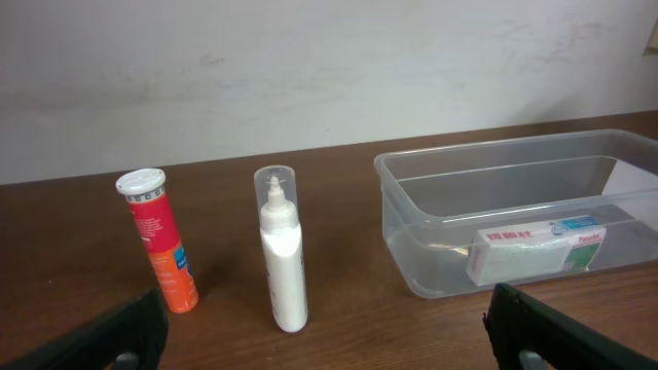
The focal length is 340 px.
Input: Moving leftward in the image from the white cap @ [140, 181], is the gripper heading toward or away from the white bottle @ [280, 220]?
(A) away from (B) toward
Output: A
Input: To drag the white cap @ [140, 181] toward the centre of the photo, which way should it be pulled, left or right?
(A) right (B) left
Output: A
